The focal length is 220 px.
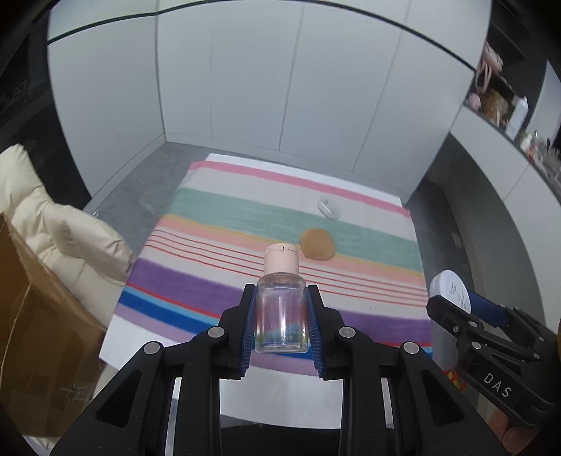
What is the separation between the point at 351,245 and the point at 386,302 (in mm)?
133

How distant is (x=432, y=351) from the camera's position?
0.284 m

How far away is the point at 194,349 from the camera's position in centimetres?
6.5

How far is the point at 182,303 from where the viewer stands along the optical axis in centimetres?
29.9

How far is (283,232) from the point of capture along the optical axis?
409mm

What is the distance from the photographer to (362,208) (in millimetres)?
485

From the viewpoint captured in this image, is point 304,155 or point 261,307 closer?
point 261,307

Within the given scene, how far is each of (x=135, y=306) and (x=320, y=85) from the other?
1.161m

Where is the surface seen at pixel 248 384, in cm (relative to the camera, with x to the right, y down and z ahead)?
(-4.2, 20.3, 24.2)

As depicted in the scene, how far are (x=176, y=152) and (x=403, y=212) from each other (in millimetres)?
1421

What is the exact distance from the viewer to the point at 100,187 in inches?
36.15

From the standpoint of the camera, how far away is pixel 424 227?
1.185m

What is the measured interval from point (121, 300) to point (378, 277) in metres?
0.462

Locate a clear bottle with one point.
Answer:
[281, 312]

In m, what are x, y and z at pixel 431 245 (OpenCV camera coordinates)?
(0.943, 0.056, 1.093)

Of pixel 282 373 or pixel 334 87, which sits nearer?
pixel 282 373

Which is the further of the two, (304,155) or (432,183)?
(432,183)

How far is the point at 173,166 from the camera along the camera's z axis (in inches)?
47.56
